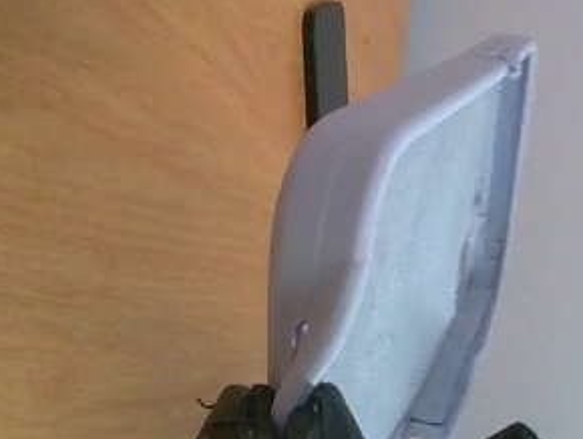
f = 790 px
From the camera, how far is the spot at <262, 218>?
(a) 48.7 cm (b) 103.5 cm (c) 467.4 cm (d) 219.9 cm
a
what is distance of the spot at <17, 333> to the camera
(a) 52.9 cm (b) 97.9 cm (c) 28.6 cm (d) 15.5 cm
c
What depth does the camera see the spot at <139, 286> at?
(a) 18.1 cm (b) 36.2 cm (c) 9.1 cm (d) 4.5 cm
b
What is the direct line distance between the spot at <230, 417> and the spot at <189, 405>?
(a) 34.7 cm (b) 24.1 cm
a
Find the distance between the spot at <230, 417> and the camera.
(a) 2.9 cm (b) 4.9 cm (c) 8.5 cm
c
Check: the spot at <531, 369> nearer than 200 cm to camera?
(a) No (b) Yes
b
